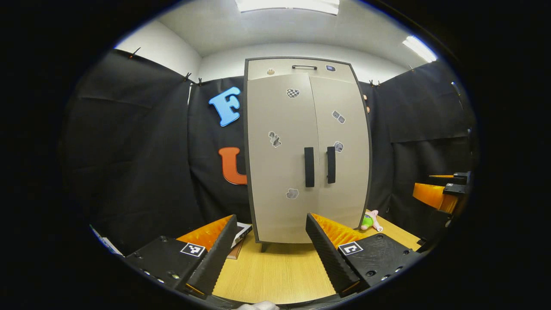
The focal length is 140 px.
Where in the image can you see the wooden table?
(280, 271)

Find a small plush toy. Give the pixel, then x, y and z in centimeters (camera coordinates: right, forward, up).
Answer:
(370, 220), at (59.4, 60.6, -44.4)

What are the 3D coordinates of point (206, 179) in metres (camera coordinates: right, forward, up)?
(-0.548, 1.003, -0.212)

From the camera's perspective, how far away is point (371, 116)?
993 mm

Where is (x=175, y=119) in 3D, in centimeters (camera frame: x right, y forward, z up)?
(-74.8, 81.1, 31.6)

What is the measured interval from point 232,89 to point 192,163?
2.571 feet

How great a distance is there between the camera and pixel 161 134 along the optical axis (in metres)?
0.696

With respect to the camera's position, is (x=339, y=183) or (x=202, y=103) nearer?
(x=339, y=183)

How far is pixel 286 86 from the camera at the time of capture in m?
0.457

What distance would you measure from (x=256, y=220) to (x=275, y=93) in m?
0.587

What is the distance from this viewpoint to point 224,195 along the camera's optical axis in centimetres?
103.0

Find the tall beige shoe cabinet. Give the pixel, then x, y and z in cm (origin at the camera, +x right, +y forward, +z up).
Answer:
(305, 150), at (10.6, 45.2, 2.2)

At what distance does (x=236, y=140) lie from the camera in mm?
1059

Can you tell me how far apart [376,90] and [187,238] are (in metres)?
1.684

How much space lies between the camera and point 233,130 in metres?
1.057

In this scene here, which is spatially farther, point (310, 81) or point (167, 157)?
point (167, 157)

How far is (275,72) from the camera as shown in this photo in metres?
0.509

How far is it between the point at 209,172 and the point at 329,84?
1.046 m

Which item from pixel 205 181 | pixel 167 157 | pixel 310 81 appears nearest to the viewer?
pixel 310 81

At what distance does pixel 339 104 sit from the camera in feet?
1.514
